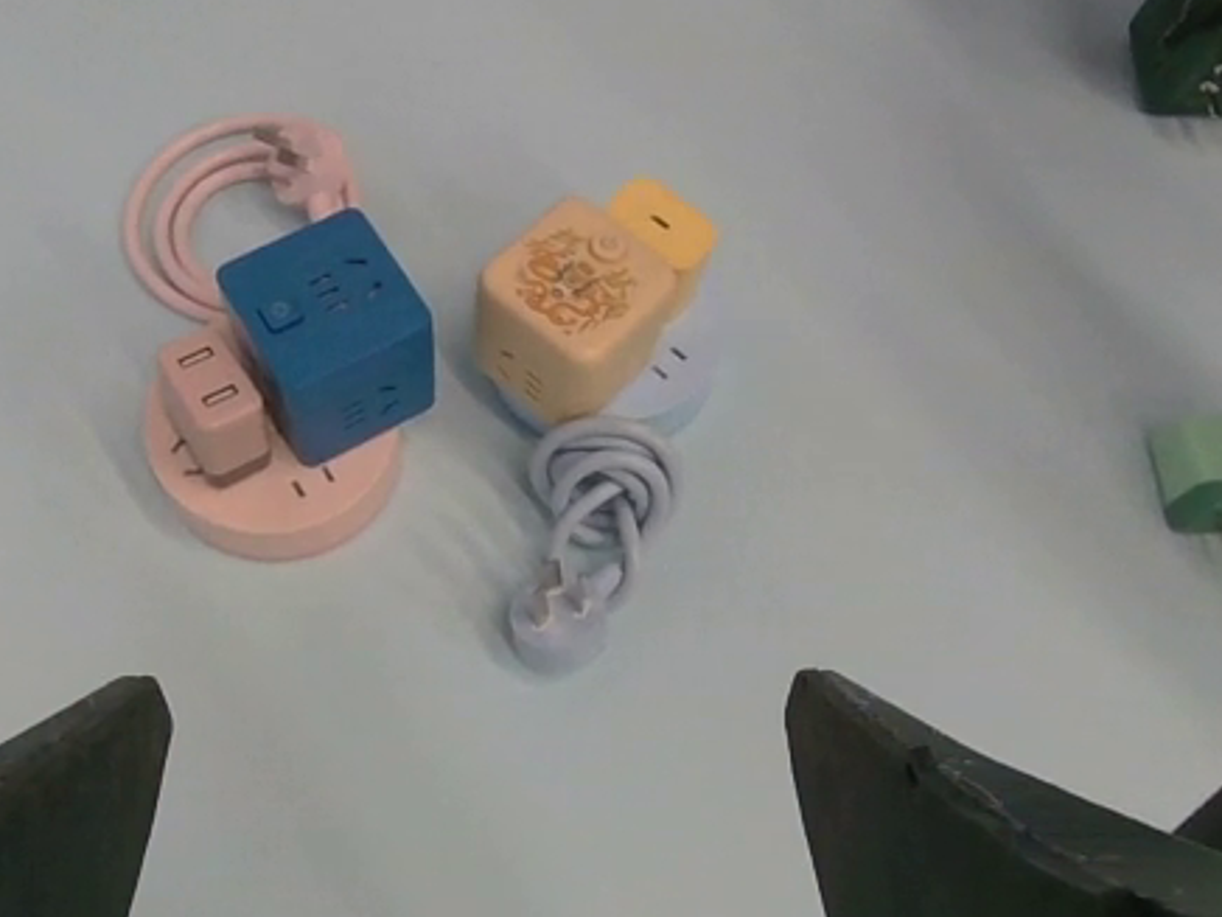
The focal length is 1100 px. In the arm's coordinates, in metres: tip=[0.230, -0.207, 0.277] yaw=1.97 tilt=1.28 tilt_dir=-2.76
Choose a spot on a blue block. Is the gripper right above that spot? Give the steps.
Blue block: at (337, 323)
Where the gripper would land: (431, 883)
Error right in the image ≈ -0.037 m
Error up in the image ≈ 0.177 m
Image right, in the arm's axes = (cos(yaw), sin(yaw)) = (cos(1.97), sin(1.97)) = (-0.389, 0.921)
Image up, in the arm's axes = (-sin(yaw), cos(yaw)) = (-0.921, -0.389)
Move = error right * image right + error up * image up = -0.037 * (-0.389, 0.921) + 0.177 * (-0.921, -0.389) = (-0.149, -0.103) m
Target = tip + move = (0.230, -0.207) + (-0.149, -0.103) = (0.081, -0.310) m
Length of the move = sqrt((-0.149)^2 + (-0.103)^2) = 0.181 m
Lined up (within 0.02 m)? 0.181 >= 0.02, so no
